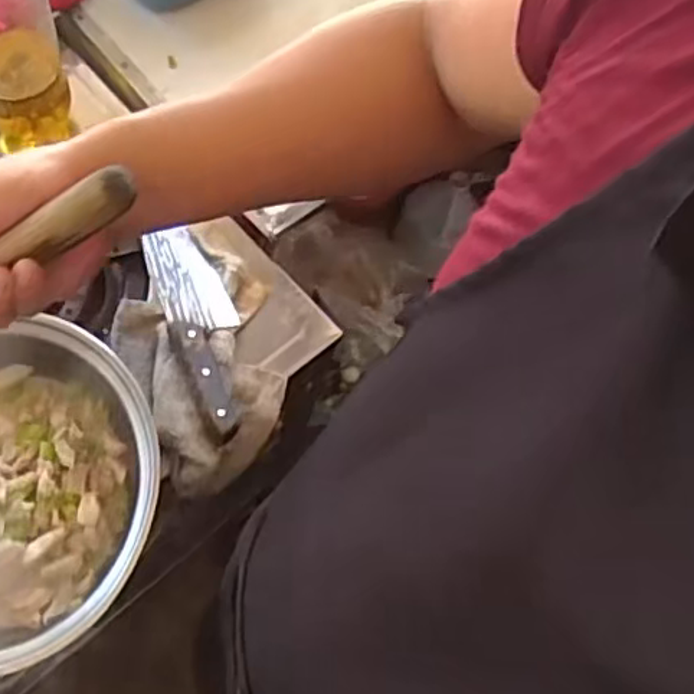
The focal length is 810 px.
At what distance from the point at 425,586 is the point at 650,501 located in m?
0.101

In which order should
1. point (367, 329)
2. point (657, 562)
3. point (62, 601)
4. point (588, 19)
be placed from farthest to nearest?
point (367, 329) → point (62, 601) → point (588, 19) → point (657, 562)

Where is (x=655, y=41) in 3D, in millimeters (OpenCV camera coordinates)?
(87, -90, 245)

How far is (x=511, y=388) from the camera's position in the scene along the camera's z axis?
0.270 m

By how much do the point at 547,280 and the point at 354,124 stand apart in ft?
0.844

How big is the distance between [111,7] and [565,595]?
0.803 metres

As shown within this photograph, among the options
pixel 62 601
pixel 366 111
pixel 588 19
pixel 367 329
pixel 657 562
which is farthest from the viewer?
pixel 367 329

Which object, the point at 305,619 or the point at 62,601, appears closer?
the point at 305,619

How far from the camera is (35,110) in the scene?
779 mm

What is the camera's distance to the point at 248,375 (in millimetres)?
752

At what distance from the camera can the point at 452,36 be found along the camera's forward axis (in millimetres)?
432

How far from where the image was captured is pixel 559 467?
0.256 meters

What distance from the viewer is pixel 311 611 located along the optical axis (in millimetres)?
388

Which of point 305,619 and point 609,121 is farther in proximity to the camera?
point 305,619

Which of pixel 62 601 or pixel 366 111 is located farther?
pixel 62 601

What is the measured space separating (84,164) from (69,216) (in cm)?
4.5

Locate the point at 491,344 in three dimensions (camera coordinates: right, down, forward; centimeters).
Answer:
(4.5, -0.2, 27.8)

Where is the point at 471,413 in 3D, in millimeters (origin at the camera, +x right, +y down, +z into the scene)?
(39, 21, 286)

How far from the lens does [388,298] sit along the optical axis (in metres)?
1.283

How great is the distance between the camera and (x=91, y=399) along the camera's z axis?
2.375 feet

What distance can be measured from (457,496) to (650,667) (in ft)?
0.248

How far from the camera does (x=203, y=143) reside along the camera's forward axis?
46.2cm

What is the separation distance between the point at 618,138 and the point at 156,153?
0.286 meters
